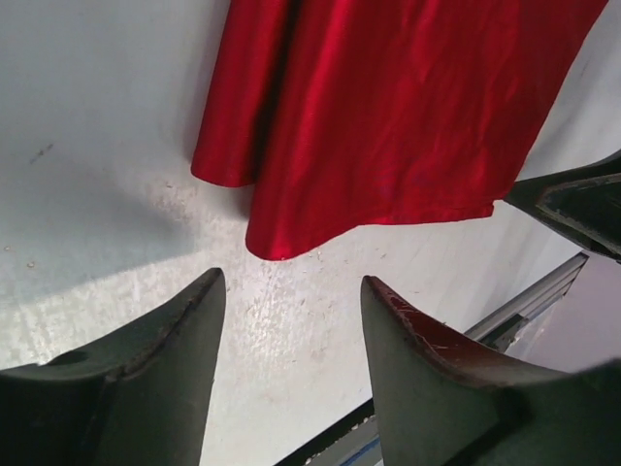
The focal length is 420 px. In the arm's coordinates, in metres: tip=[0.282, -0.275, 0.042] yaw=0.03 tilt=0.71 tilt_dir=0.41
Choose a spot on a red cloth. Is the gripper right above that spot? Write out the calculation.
Red cloth: at (381, 97)
Spot straight below the gripper: (267, 262)
Gap right in the picture ≈ 0.068 m
Gap up in the picture ≈ 0.047 m
Picture right, in the arm's axes = (cos(yaw), sin(yaw)) = (cos(0.03), sin(0.03)) = (1.000, 0.030)
Picture up, in the arm's axes = (-sin(yaw), cos(yaw)) = (-0.030, 1.000)
Move = gap right × picture right + gap up × picture up = 0.068 × (1.000, 0.030) + 0.047 × (-0.030, 1.000) = (0.067, 0.049) m
New position = tip + move = (0.282, -0.275) + (0.067, 0.049) = (0.349, -0.226) m
Length of the move = √(0.067² + 0.049²) = 0.083 m
Lined up (within 0.02 m)? 0.083 ≥ 0.02, so no
